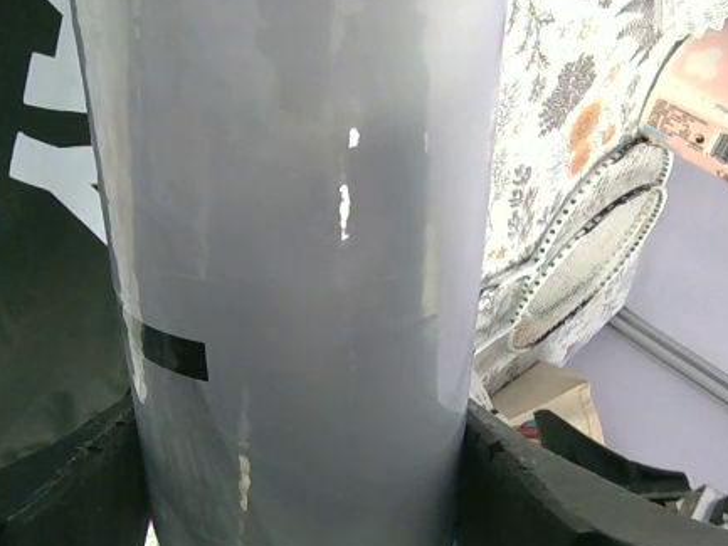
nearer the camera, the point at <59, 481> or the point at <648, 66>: the point at <59, 481>
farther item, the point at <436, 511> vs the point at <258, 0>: the point at <436, 511>
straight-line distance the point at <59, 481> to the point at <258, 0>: 6.7cm
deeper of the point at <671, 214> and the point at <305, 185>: the point at <671, 214>
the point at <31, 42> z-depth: 19.9cm
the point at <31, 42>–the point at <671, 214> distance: 78.2cm
